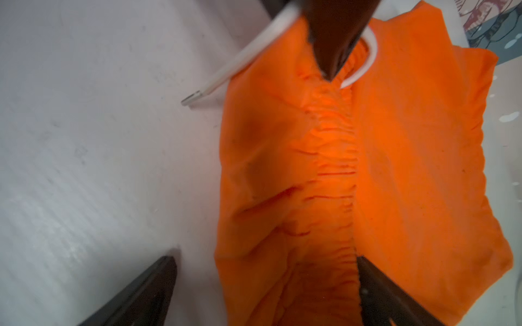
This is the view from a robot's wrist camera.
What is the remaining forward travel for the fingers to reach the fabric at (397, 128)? 12.1cm
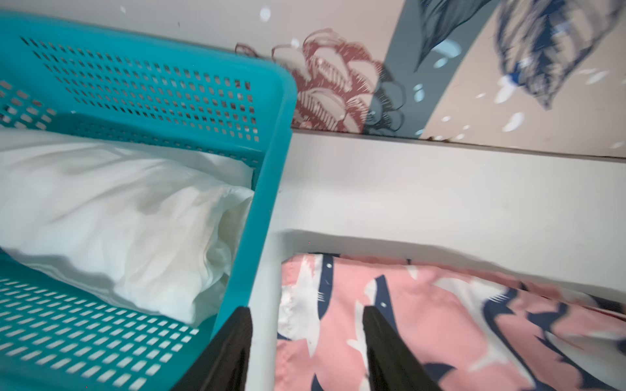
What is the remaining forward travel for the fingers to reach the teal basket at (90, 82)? 21.6cm
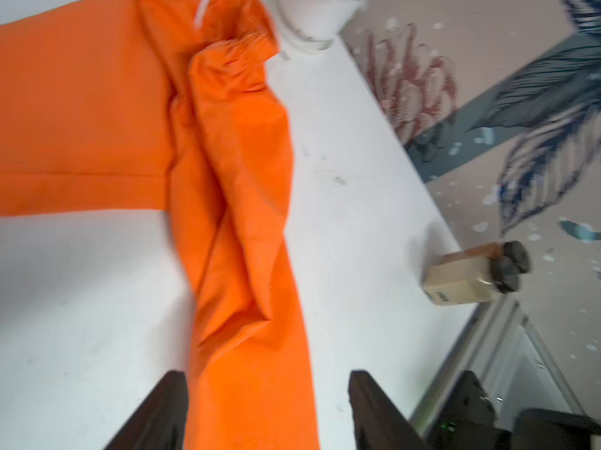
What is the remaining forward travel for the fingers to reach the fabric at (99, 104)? 23.2cm
